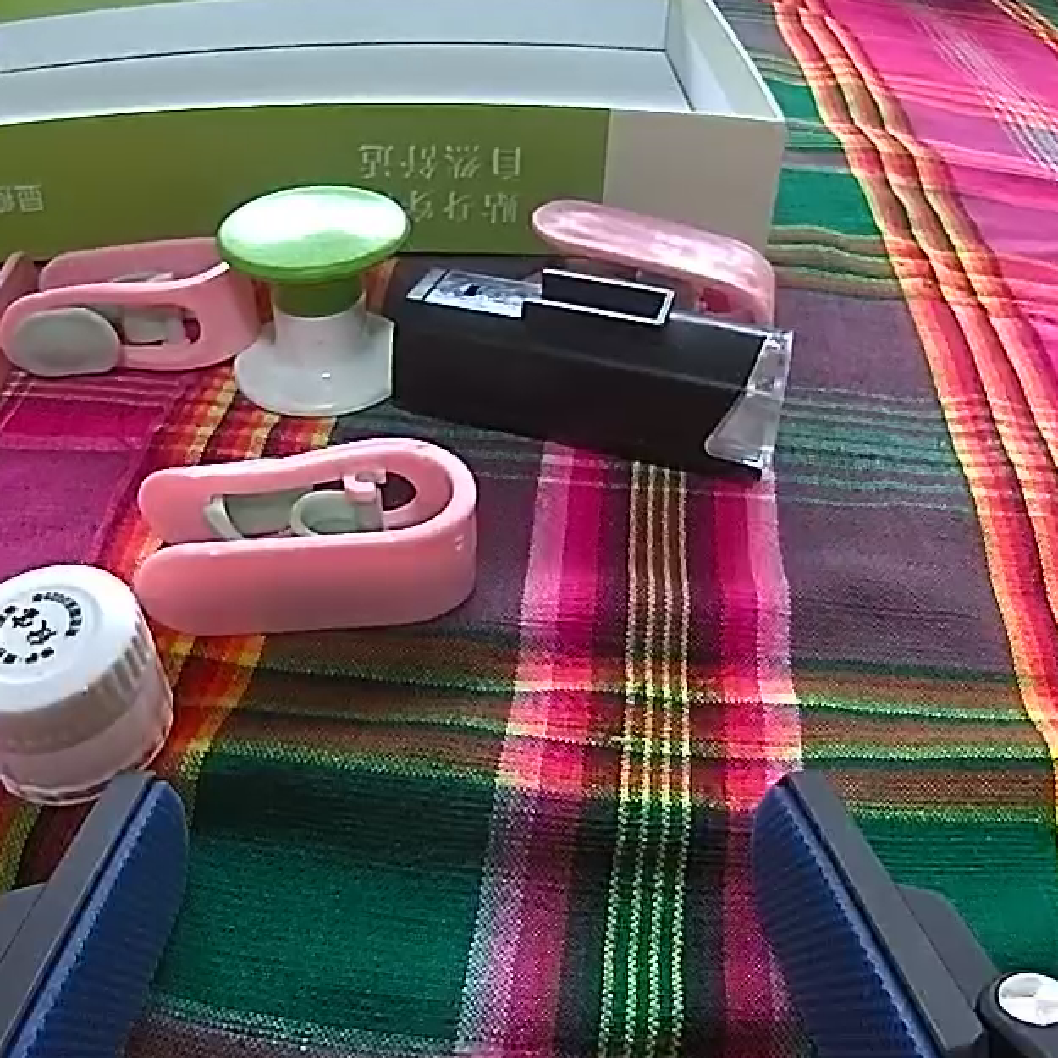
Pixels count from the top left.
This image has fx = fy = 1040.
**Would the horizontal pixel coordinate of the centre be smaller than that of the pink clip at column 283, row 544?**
No.

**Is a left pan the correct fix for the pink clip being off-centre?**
Yes.

